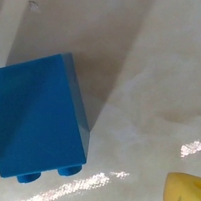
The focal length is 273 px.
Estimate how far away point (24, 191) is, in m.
0.13
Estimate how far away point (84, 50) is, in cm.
11.8
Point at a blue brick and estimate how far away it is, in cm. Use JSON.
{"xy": [36, 115], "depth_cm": 9.3}
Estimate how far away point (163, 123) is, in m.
0.12
